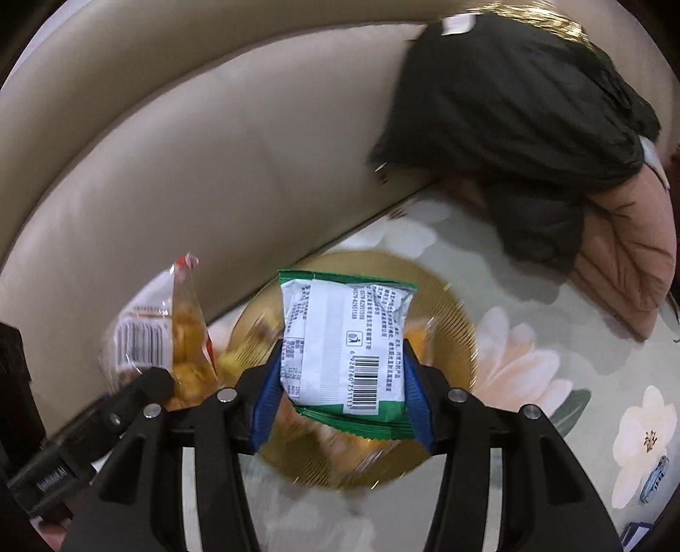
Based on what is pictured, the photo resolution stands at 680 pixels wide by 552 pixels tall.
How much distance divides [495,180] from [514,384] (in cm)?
23.5

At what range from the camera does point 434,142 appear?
0.26 meters

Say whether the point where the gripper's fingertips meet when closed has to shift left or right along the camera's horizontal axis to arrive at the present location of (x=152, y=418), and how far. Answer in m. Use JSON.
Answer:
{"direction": "left", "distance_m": 0.058}

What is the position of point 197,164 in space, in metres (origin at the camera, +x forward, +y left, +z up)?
(0.264, 0.177, 0.141)

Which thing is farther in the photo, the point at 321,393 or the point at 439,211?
the point at 439,211

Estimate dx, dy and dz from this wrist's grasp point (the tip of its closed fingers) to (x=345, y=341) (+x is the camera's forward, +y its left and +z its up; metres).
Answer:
(-0.021, -0.001, 0.010)

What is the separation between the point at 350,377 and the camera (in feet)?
0.33

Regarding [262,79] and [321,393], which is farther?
[262,79]

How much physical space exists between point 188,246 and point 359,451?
0.31 m

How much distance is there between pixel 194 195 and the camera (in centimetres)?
28.0

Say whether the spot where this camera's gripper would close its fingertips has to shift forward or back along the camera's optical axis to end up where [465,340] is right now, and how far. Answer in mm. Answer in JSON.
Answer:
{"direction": "forward", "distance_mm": 94}

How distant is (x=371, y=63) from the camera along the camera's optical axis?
302mm

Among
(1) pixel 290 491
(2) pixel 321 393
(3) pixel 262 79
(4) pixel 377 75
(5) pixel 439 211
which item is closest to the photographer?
(2) pixel 321 393

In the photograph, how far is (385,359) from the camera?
0.341 feet

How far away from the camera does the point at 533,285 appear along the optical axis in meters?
0.31

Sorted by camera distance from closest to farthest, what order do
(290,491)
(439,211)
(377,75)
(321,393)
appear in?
1. (321,393)
2. (290,491)
3. (377,75)
4. (439,211)

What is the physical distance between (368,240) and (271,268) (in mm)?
164

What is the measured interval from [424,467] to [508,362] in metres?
0.16

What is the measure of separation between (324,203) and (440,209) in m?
0.21

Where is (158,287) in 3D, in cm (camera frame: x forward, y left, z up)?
(13.9, 11.7, -0.5)

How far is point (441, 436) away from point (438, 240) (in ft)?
1.24

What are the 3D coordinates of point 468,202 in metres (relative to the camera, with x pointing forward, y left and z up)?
(0.426, -0.234, 0.140)

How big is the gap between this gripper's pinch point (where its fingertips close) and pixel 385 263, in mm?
190

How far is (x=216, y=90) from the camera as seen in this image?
0.784 ft

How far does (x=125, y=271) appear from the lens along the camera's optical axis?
0.26 m

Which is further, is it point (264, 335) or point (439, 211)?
point (439, 211)

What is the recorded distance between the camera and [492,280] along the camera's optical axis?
1.092 feet
